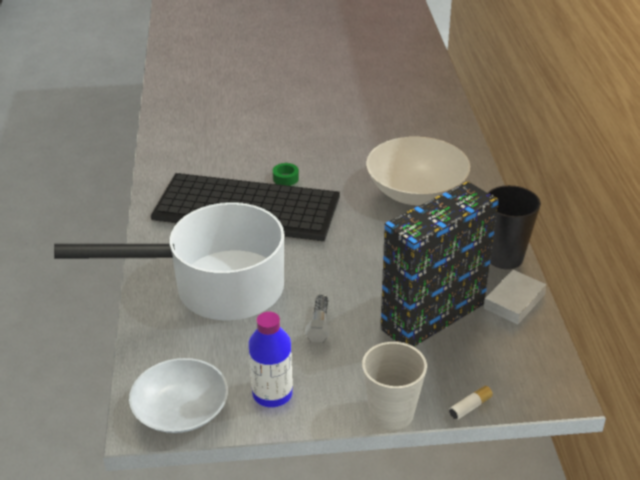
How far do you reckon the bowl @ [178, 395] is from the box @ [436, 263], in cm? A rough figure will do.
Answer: ~40 centimeters
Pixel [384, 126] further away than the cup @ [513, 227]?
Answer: yes
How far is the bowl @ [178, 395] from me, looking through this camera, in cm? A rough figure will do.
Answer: ~131 centimeters
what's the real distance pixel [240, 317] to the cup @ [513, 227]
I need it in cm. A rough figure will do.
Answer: ~43 centimeters
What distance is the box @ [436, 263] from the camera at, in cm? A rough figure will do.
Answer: ~132 centimeters
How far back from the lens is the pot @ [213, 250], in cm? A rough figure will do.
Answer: ~155 centimeters
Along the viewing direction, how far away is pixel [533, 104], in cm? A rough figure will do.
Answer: ~204 centimeters
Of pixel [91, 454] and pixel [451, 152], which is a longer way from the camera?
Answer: pixel [91, 454]
